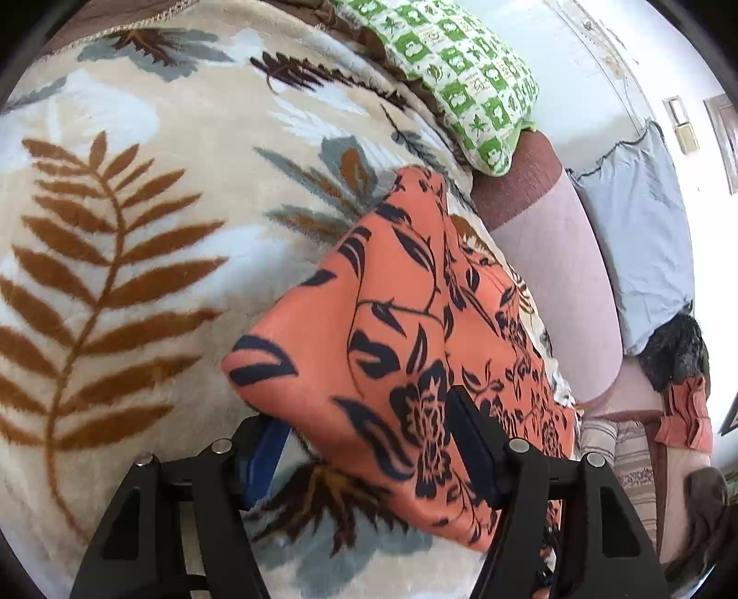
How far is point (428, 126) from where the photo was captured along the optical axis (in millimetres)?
310

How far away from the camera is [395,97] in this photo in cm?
27.2

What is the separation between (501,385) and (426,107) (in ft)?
1.13

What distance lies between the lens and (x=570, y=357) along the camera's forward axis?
0.56 metres

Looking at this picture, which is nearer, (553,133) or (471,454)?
(471,454)

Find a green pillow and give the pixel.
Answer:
(461, 69)

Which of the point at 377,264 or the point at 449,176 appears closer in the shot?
the point at 377,264

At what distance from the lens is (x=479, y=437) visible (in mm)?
80

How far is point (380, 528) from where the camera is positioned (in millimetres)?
128

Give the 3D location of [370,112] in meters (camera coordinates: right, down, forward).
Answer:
(0.003, -0.223, 0.251)

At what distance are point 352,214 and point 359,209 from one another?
0.01 meters

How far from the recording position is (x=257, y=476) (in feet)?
0.23

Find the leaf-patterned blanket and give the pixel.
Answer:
[115, 230]

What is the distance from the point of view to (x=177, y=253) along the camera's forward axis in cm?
9.7

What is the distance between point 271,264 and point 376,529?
15.4 centimetres

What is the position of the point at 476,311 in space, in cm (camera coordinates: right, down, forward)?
(8.8, -0.4, 21.8)

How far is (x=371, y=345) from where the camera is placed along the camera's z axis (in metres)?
0.11

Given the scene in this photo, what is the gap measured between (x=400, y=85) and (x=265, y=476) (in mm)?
396

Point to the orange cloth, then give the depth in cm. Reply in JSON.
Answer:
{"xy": [391, 322], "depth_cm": 12.1}
